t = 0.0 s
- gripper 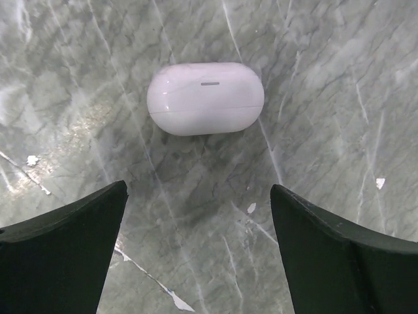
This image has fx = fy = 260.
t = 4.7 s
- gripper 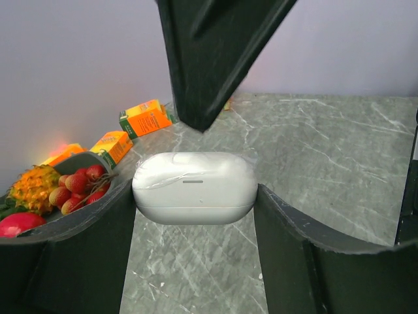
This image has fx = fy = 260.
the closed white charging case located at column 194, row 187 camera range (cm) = 12.7
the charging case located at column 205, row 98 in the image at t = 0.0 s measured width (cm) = 3.9
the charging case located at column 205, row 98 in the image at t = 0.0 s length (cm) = 6.7
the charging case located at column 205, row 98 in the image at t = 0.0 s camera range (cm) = 13.8
